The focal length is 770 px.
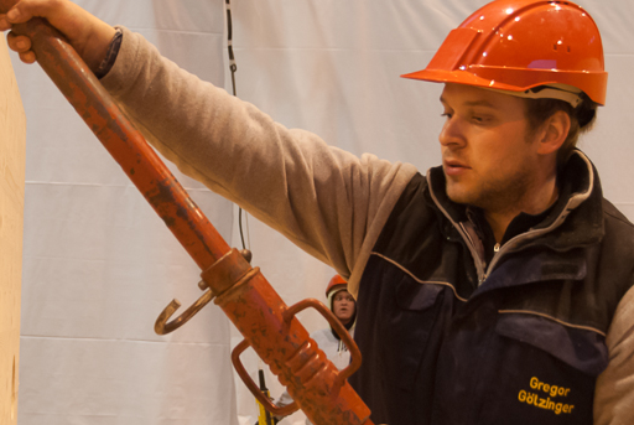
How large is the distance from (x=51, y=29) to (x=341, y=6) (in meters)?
3.53

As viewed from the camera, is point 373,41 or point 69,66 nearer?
point 69,66

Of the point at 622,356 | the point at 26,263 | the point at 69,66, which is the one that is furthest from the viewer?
the point at 26,263

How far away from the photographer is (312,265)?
4.25m

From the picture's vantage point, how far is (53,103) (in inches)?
161

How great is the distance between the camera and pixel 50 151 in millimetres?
4068

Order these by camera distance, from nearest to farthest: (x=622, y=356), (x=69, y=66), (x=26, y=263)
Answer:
(x=69, y=66) → (x=622, y=356) → (x=26, y=263)

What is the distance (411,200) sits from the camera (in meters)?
1.39

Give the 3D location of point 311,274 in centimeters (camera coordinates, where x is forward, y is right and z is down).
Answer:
(426, -4, 34)

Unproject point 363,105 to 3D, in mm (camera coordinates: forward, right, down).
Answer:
(4327, 252, -592)

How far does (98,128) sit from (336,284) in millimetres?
2790

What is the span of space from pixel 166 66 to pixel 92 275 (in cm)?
319

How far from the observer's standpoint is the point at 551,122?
1412 mm

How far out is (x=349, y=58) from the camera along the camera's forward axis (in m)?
4.33

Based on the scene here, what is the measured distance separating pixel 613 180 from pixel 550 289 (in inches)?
136

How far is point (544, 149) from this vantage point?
1.40m

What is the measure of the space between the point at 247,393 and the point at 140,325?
689mm

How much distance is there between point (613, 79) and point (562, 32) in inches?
130

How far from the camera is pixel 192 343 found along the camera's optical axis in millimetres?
4164

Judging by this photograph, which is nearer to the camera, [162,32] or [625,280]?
[625,280]

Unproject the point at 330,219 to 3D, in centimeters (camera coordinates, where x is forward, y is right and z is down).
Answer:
(138, 2, 1)

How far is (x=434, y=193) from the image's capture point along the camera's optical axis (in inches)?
54.4
